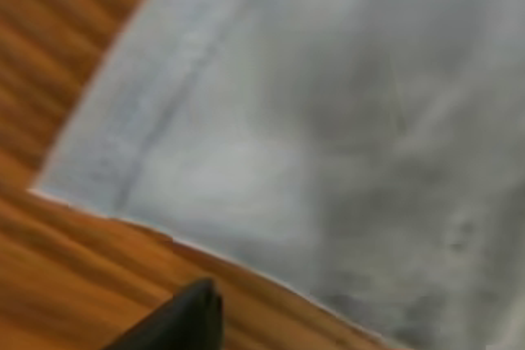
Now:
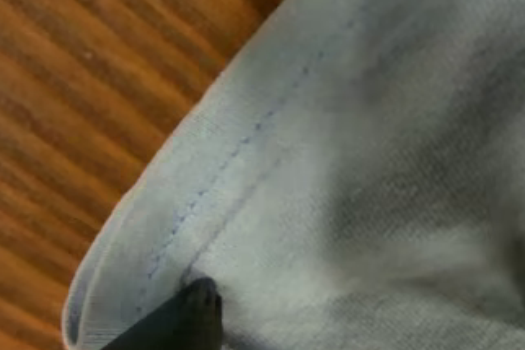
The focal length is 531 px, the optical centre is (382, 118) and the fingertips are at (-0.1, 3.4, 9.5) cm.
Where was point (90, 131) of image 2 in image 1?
[62, 28]
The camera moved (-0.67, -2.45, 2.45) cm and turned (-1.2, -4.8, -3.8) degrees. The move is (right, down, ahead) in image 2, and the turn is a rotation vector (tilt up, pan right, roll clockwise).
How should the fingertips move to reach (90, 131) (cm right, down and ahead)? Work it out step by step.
Same point in image 1: (62, 28)
Lens distortion: small
Without the rotation = (62, 28) rotated by (1.2, 4.8, 3.8) degrees = (125, 2)
Shift in y = 2 - 131 = -129 px
Pixels from centre = 2 - 118 = -116 px
Depth = (focal length * move down - pixels from centre * move ahead) / shift = (531 * (-2.45) - (-116) * 2.45) / (-129) = (-1300.95 - (-284.2)) / (-129) = -1016.75 / (-129) = 7.9 cm
Right of the camera = (x - centre x) * depth / focal length = (90 - 382) * 7.9 / 531 = -4.3 cm
Down from the camera = (y - centre y) * depth / focal length = (131 - 118) * 7.9 / 531 = 0.2 cm
Offset = (right, down, depth) - fingertips = (-4.3, 0.2, 7.9) - (-0.1, 3.4, 9.5) = (-4.2, -3.2, -1.6) cm
Would closing now pinch that exact spot? no
